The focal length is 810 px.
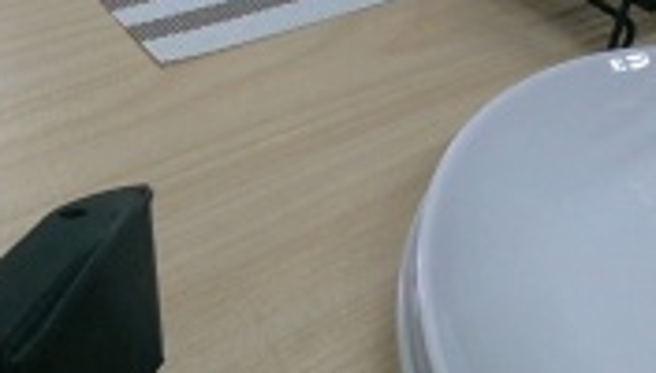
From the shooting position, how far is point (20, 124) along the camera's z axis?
230 mm

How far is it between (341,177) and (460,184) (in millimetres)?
46

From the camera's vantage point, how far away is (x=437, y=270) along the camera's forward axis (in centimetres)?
16.6

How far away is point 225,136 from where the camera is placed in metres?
0.233

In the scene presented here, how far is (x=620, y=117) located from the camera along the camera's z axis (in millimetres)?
222

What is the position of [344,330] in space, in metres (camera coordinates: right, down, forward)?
(0.004, 0.033, 0.187)

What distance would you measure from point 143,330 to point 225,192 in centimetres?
12.4

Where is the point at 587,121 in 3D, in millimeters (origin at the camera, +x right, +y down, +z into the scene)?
(71, -18, 217)

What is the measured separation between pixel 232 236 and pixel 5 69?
0.098m

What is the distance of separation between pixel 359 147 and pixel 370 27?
0.065 metres

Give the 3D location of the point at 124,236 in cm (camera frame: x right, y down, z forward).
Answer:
(-2.2, 0.5, 9.0)

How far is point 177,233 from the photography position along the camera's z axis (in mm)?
205

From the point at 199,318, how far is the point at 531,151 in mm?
93

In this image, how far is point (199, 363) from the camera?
177mm

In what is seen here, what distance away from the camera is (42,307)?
0.240ft

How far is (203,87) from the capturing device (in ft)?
0.818

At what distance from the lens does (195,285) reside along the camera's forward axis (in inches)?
7.61

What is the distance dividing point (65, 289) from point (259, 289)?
0.118 metres
